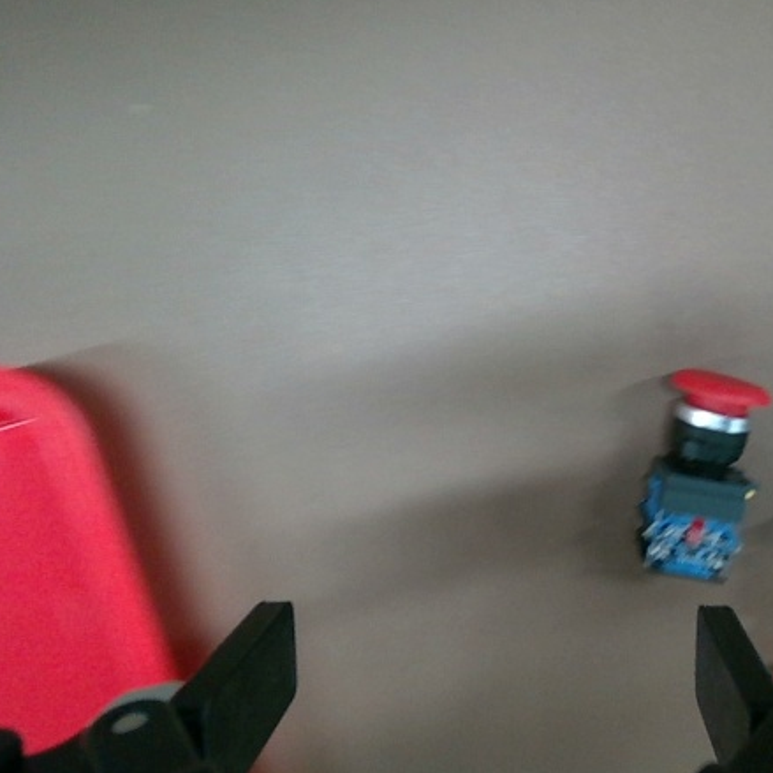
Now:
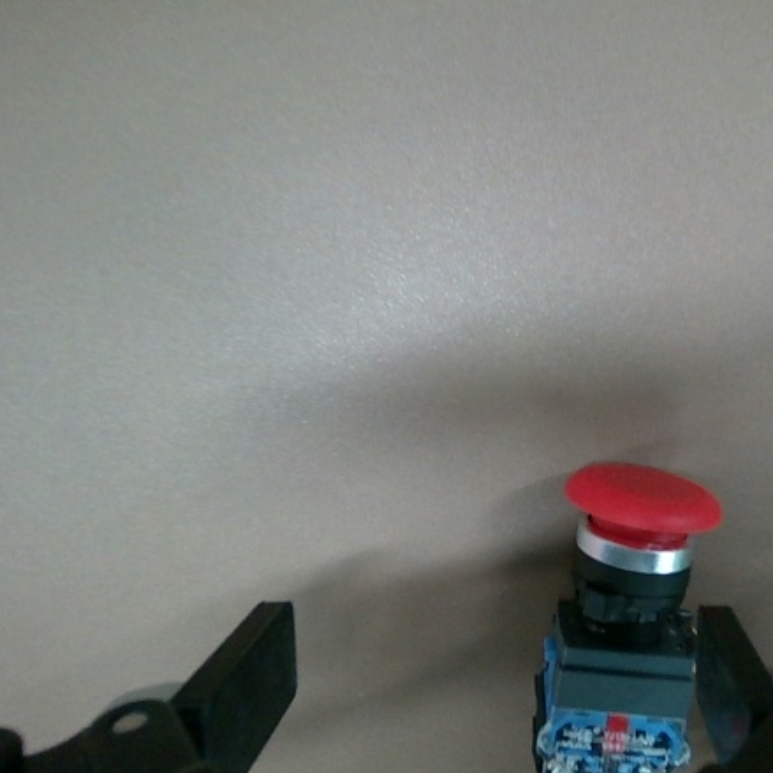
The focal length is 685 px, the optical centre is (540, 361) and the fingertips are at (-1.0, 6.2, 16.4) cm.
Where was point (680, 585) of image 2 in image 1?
[742, 442]
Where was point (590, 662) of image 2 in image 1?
[684, 485]
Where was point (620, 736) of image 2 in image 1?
[699, 533]
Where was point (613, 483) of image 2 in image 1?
[700, 378]
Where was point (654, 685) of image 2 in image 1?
[721, 501]
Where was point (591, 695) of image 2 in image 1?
[684, 504]
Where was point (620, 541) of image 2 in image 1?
[706, 412]
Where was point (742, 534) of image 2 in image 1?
out of view
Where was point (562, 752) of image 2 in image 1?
[663, 539]
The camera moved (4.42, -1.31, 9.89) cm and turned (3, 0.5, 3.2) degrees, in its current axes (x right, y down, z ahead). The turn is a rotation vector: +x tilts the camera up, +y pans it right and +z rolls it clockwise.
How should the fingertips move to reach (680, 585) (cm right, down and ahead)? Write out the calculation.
In image 1: (742, 442)
Lens distortion: small
Without the rotation = (742, 442) rotated by (-3, -0.5, -3.2) degrees = (742, 467)
Parallax in y = 467 - 585 = -118 px
Pixels from centre = 467 - 361 = 106 px
Depth = (focal length * move down - pixels from centre * move ahead) / parallax = (685 * (-1.31) - 106 * 9.89) / (-118) = (-897.35 - 1048.34) / (-118) = -1945.69 / (-118) = 16.5 cm
Right of the camera = (x - centre x) * depth / focal length = (680 - 540) * 16.5 / 685 = 3.4 cm
Down from the camera = (y - centre y) * depth / focal length = (585 - 361) * 16.5 / 685 = 5.4 cm
From the fingertips = (right, down, depth) - fingertips = (3.4, 5.4, 16.5) - (-1.0, 6.2, 16.4) = (4.4, -0.8, 0.1) cm
Between the fingers? maybe
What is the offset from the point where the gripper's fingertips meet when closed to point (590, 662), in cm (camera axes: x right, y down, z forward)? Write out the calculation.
In image 1: (684, 485)
Lens distortion: small
Without the rotation = (684, 485) rotated by (-3, -0.5, -3.2) degrees = (687, 514)
Parallax in y = 514 - 662 = -148 px
Pixels from centre = 514 - 361 = 153 px
Depth = (focal length * move down - pixels from centre * move ahead) / parallax = (685 * (-1.31) - 153 * 9.89) / (-148) = (-897.35 - 1513.17) / (-148) = -2410.52 / (-148) = 16.3 cm
Right of the camera = (x - centre x) * depth / focal length = (590 - 540) * 16.3 / 685 = 1.2 cm
Down from the camera = (y - centre y) * depth / focal length = (662 - 361) * 16.3 / 685 = 7.2 cm
From the fingertips = (right, down, depth) - fingertips = (1.2, 7.2, 16.3) - (-1.0, 6.2, 16.4) = (2.2, 1.0, -0.1) cm
Between the fingers? maybe
